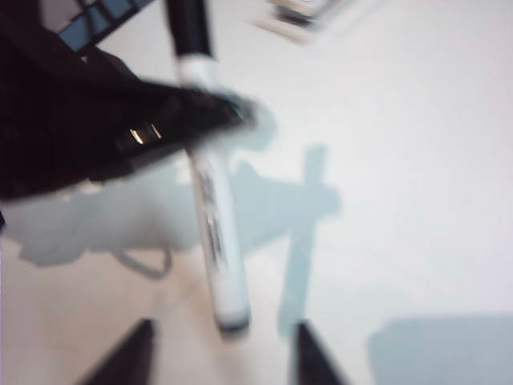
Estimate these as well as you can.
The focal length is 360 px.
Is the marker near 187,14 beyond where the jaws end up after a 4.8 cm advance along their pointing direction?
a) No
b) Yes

b

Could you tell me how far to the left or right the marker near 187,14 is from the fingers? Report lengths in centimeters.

Left: 2.0 cm

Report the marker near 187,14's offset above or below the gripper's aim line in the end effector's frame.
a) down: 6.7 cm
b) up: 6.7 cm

b

